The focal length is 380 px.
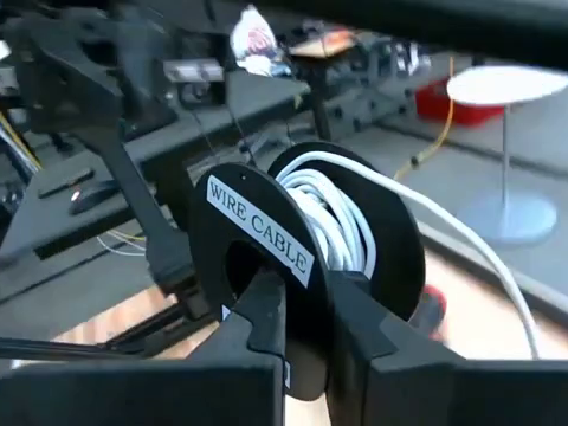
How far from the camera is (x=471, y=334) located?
495 millimetres

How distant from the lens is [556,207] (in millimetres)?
1820

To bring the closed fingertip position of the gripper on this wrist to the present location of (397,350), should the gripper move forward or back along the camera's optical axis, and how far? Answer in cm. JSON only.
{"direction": "back", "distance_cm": 4.8}

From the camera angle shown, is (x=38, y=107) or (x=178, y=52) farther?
(x=178, y=52)

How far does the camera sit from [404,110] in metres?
3.346

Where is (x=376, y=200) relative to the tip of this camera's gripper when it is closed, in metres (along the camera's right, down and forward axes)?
(0.023, -0.022, 0.006)

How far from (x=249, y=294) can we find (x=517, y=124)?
298.4 cm

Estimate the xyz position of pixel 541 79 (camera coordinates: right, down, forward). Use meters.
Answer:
(0.925, -0.480, 1.412)

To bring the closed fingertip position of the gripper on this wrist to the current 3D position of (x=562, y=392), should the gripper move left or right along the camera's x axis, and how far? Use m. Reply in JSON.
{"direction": "right", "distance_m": 0.021}

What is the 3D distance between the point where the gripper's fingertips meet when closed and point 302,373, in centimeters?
2.6

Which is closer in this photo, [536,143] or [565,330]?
[565,330]

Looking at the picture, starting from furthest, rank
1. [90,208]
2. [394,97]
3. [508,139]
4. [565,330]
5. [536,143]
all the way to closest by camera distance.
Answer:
[394,97]
[536,143]
[508,139]
[90,208]
[565,330]

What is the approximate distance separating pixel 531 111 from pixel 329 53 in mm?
1552

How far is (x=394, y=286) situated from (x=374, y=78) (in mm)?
3357

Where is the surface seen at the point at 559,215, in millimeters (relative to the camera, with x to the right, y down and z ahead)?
(1239, 13, 1772)

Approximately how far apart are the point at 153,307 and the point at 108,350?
0.492 ft

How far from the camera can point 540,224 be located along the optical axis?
5.606ft

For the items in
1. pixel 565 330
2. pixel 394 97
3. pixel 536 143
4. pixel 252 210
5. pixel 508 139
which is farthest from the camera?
pixel 394 97

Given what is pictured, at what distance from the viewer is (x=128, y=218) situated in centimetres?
83.8

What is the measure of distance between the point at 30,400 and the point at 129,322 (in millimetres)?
741

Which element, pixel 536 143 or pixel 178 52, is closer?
pixel 178 52

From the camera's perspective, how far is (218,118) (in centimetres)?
88.8

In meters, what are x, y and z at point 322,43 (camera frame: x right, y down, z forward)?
(0.224, -1.002, 2.263)

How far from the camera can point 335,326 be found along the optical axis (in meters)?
0.076

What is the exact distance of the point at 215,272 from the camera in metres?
0.123

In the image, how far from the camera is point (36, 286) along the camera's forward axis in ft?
8.057

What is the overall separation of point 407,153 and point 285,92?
1945 millimetres
